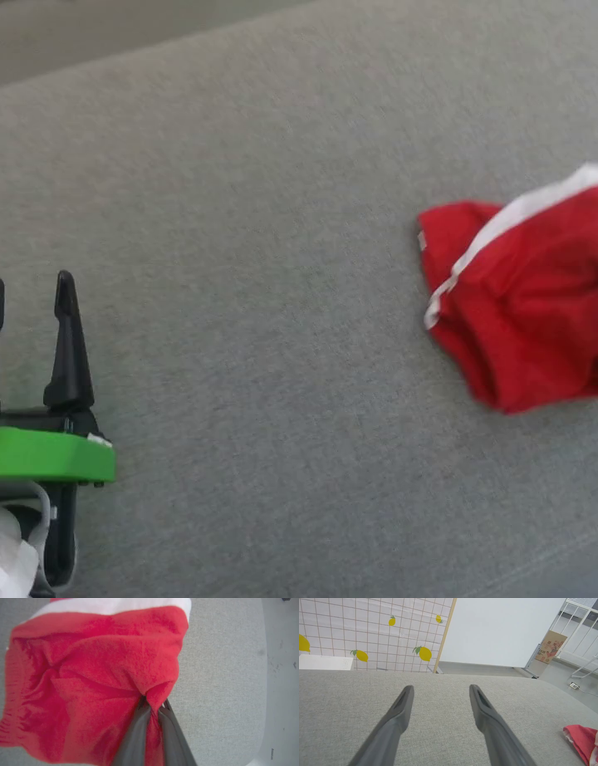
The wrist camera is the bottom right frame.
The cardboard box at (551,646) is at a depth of 202.7 cm.
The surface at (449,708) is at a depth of 23.8 cm.
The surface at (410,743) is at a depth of 16.4 cm.
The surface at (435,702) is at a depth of 24.3 cm.
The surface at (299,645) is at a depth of 51.1 cm.
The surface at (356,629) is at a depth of 56.9 cm.
